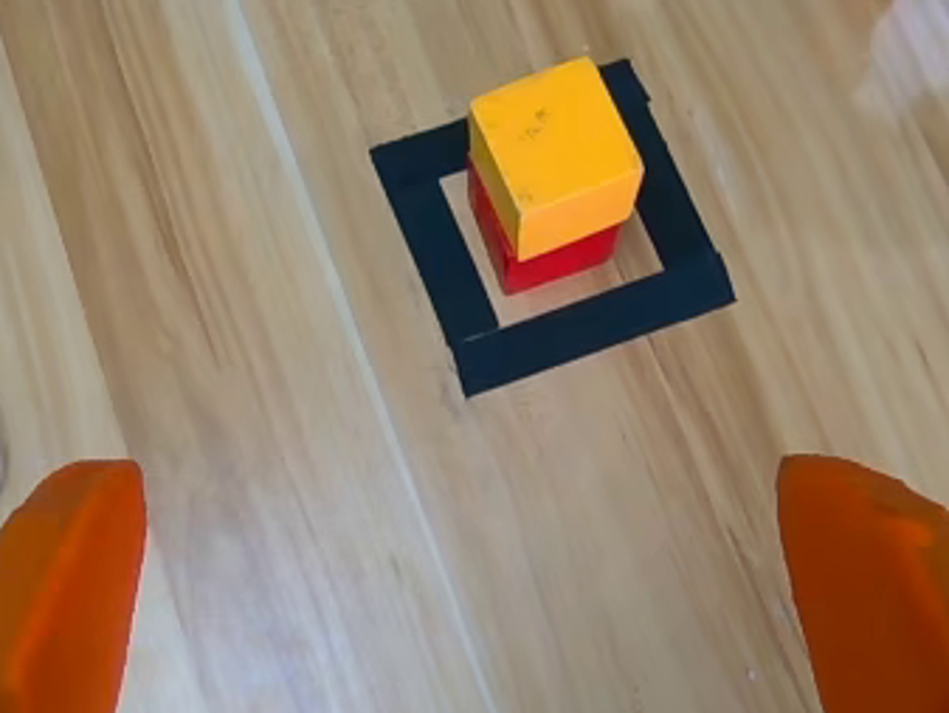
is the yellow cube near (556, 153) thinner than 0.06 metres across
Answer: Yes
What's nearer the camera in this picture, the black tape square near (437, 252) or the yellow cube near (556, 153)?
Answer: the yellow cube
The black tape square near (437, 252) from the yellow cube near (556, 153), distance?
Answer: Around 9 centimetres, point to point.
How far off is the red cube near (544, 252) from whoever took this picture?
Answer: Roughly 35 centimetres.
